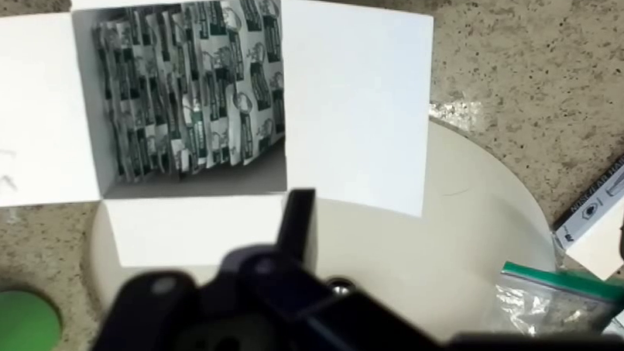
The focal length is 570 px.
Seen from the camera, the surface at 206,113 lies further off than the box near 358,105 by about 4.8 cm.
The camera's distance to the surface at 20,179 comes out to 30.1 cm.
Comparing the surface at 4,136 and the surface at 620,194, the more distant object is the surface at 620,194.
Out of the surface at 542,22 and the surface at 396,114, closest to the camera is the surface at 396,114.
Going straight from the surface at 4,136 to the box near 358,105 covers 17.5 cm.
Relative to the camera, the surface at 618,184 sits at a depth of 40.5 cm.
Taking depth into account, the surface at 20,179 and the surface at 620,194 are 38.2 cm apart.
